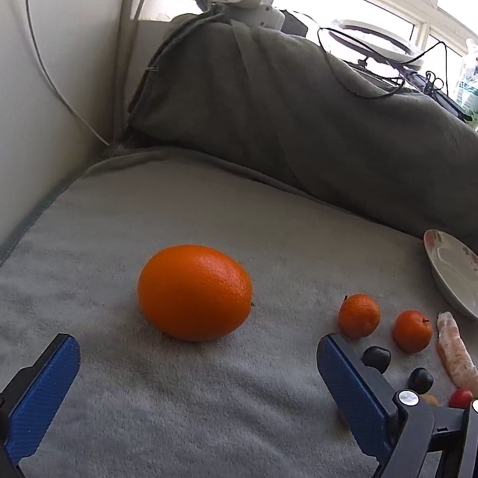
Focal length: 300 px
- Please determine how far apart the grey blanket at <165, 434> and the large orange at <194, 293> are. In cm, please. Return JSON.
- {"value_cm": 8.5}
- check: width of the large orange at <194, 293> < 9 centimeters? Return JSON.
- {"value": true}
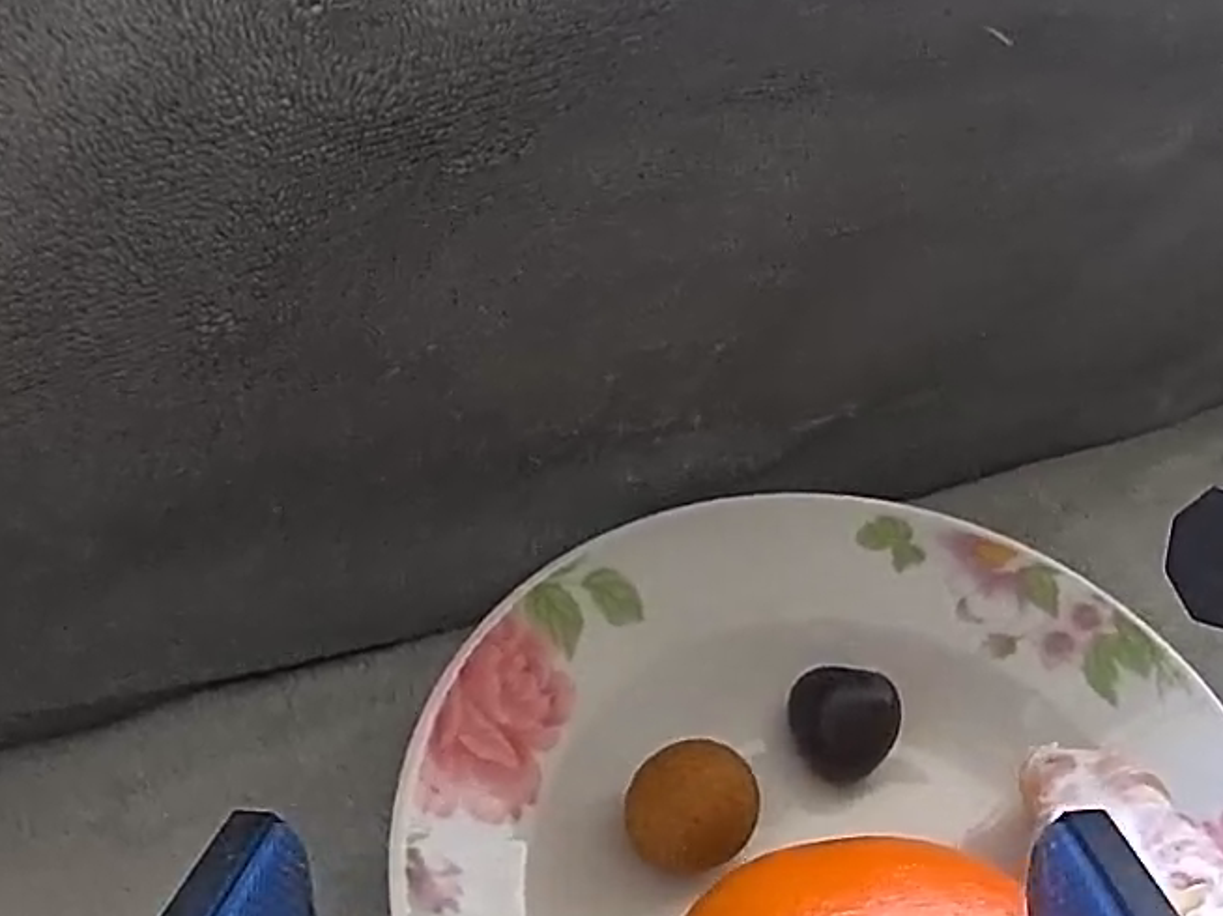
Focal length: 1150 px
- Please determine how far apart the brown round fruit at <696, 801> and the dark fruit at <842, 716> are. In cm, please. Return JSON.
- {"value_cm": 4.0}
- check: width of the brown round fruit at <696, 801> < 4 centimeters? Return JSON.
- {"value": true}
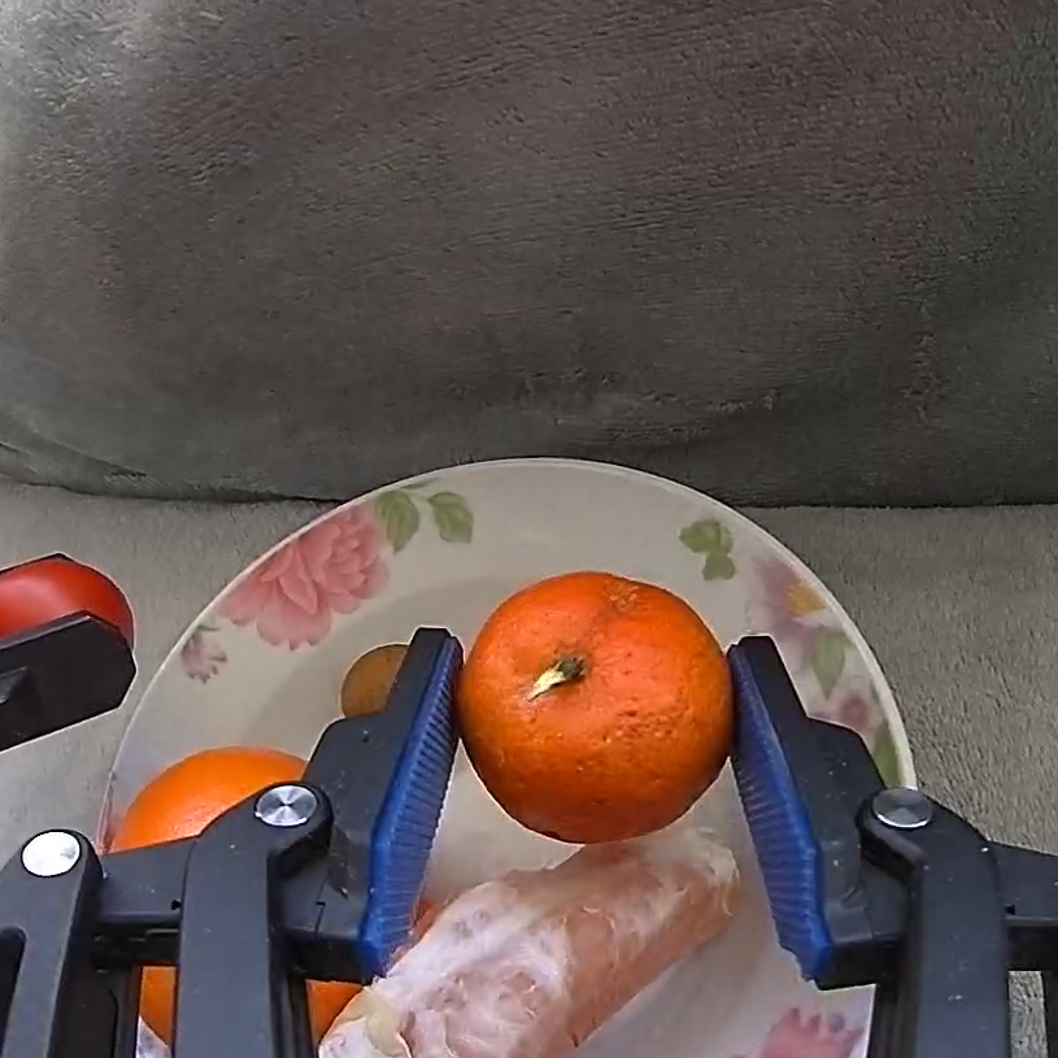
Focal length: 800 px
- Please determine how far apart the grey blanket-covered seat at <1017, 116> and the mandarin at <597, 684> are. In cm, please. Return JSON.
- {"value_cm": 10.9}
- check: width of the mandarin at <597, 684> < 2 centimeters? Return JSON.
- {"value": false}
